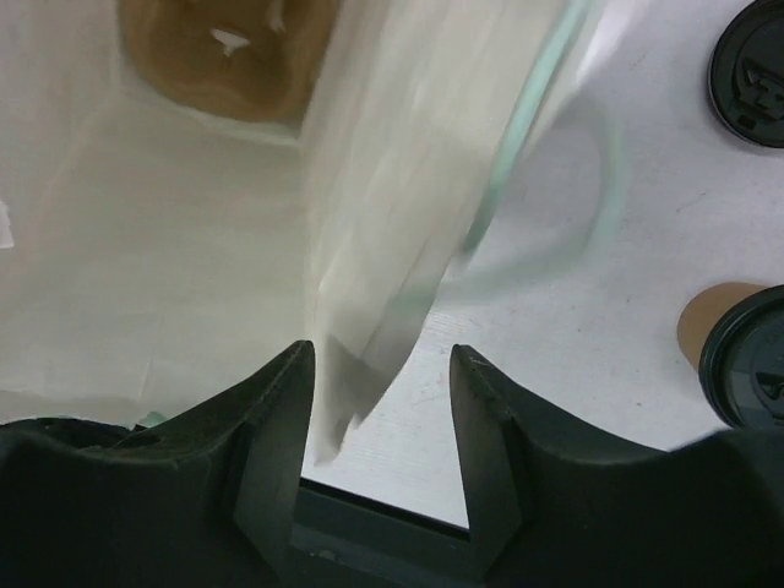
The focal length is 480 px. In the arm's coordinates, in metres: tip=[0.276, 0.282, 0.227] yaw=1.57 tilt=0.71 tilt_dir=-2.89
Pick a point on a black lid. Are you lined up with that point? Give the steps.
Black lid: at (747, 64)
Spot straight below the gripper: (446, 263)
Error right in the picture ≈ 0.181 m
Error up in the picture ≈ 0.130 m
Picture right, in the arm's axes = (cos(yaw), sin(yaw)) = (cos(1.57), sin(1.57)) = (0.001, 1.000)
Picture up, in the arm's axes = (-sin(yaw), cos(yaw)) = (-1.000, 0.001)
Move = error right · picture right + error up · picture up = 0.181 · (0.001, 1.000) + 0.130 · (-1.000, 0.001) = (-0.130, 0.181) m
Goal = tip + move = (0.276, 0.282) + (-0.130, 0.181) = (0.146, 0.463) m
Distance to move = √((-0.130)² + 0.181²) = 0.223 m
Lined up (within 0.02 m)? 0.223 ≥ 0.02, so no
